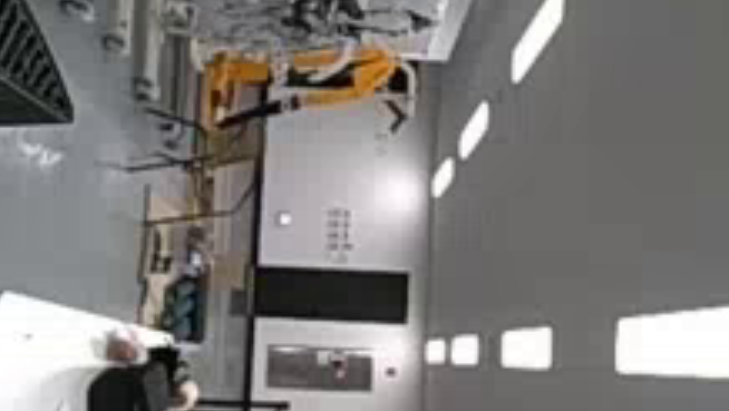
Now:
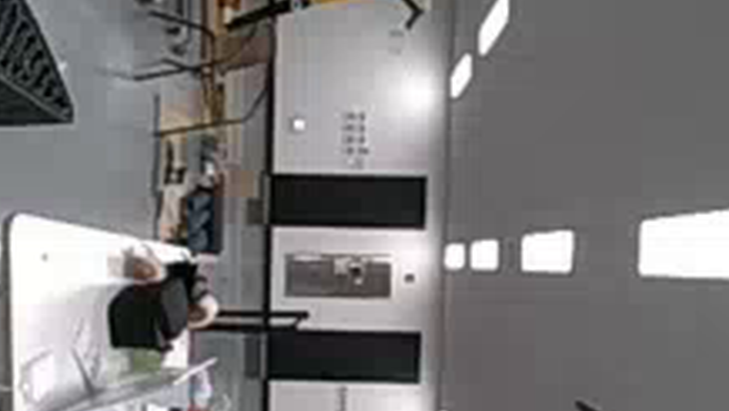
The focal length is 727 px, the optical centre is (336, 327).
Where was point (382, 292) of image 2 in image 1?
[364, 385]
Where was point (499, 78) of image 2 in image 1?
[480, 181]
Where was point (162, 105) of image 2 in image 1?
[152, 196]
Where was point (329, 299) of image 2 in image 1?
[310, 391]
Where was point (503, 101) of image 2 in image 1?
[484, 203]
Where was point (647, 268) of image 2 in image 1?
[624, 366]
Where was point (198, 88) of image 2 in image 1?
[188, 181]
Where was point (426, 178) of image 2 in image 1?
[408, 274]
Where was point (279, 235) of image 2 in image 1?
[262, 326]
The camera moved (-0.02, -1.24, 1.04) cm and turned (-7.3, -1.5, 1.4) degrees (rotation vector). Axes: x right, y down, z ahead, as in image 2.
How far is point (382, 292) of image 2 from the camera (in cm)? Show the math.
Same point in image 1: (364, 385)
Lens distortion: small
Corrected for the turn = (364, 385) rotated by (7.3, 1.5, -1.4) degrees = (383, 291)
Shift in x = 383 - 382 = 1 px, too small to triangulate
Depth by eye ≈ 966.2 cm
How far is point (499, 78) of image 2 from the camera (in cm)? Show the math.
Same point in image 1: (480, 181)
Lens distortion: small
Corrected for the turn = (480, 181) rotated by (7.3, 1.5, -1.4) degrees = (500, 77)
Shift in x = 500 - 499 = 1 px, too small to triangulate
Depth by eye ≈ 672.5 cm
